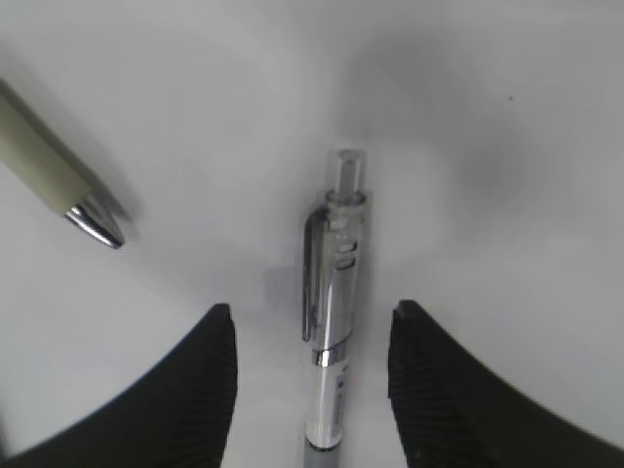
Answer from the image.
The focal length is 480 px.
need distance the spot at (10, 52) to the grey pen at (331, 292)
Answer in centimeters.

10.6 centimeters.

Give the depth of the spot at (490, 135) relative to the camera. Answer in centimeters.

12.3 centimeters.

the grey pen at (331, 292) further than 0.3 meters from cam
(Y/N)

N.

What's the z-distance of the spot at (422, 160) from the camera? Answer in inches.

5.0 inches.

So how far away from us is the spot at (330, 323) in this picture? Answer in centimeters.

13.9 centimeters.

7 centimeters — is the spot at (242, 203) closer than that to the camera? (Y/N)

N.

